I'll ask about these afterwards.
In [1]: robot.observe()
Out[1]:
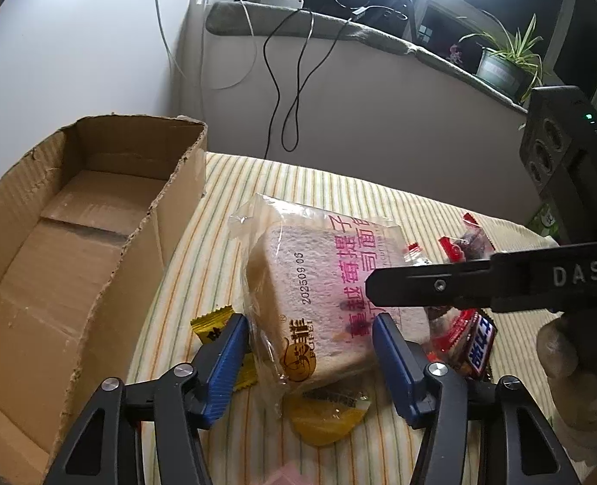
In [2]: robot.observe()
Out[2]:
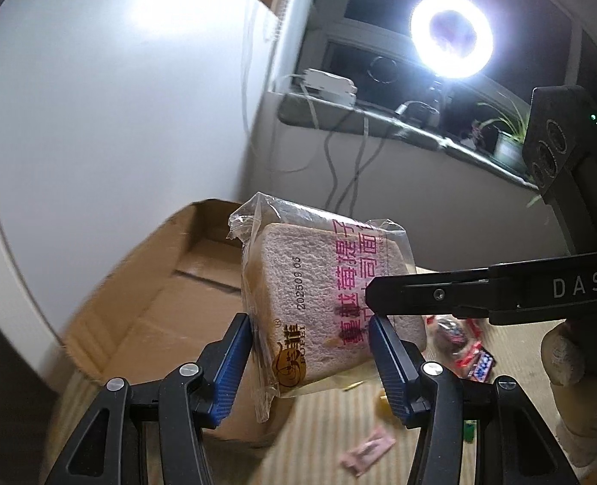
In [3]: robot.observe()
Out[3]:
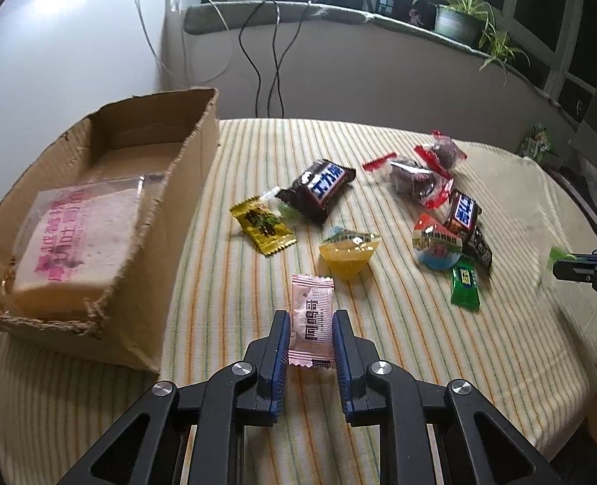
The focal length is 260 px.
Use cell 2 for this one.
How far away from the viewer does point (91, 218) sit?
Depth: 18.6 cm.
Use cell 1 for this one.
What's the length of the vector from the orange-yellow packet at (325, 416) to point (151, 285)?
About 12.0 cm.
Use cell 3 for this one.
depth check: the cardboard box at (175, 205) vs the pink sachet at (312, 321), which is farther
The cardboard box is deeper.
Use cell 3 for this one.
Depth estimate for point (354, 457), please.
The camera is 9.1 cm from point (354, 457).
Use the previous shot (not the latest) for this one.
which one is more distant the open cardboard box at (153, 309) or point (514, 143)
Point (514, 143) is further.
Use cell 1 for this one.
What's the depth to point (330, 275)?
Approximately 11.7 cm.
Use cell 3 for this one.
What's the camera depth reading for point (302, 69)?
I'd say 53.3 cm.
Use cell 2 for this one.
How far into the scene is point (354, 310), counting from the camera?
Point (354, 310) sits about 11.9 cm away.
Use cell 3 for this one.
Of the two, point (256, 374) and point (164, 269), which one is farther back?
Probably point (164, 269).
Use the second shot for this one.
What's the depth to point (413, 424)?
Its depth is about 5.7 cm.
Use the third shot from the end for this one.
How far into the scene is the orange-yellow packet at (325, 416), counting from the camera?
The camera is 10.8 cm from the orange-yellow packet at (325, 416).
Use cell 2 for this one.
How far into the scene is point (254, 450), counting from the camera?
12.2 cm from the camera.
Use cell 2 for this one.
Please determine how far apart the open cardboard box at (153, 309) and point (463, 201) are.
About 75.8 cm apart.
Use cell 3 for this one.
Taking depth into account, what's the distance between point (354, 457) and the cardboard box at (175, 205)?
About 16.3 cm.
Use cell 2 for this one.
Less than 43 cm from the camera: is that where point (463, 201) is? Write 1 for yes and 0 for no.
0
